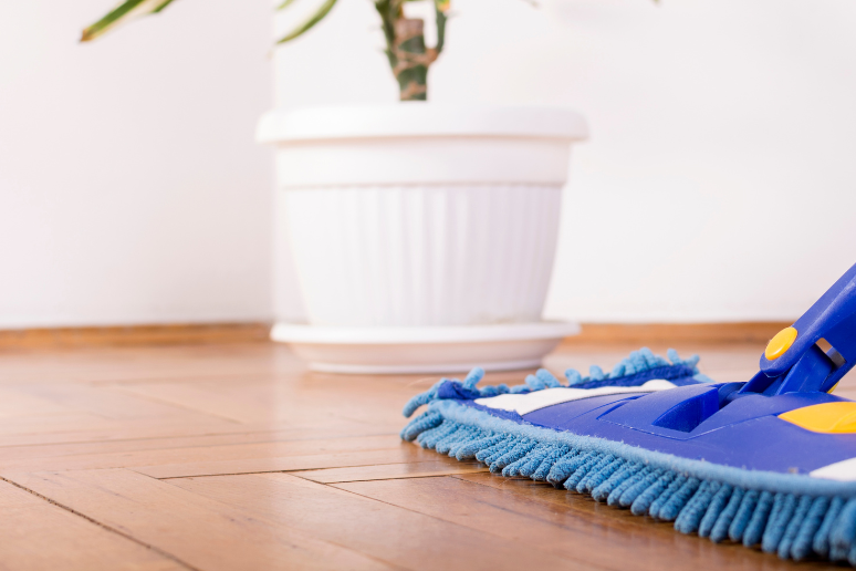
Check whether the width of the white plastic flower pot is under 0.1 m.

nope

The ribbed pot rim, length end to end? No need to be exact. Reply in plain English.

At its longest, the ribbed pot rim measures roughly 0.2 m.

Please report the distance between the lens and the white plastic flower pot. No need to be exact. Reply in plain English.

Seen from the camera, the white plastic flower pot lies at a depth of 1.4 m.

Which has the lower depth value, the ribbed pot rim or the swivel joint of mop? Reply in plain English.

Of the two, the ribbed pot rim and the swivel joint of mop, the one nearest the camera is the swivel joint of mop.

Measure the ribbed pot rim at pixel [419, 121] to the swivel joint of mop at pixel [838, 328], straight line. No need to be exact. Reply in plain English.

The ribbed pot rim at pixel [419, 121] and the swivel joint of mop at pixel [838, 328] are 0.6 m apart.

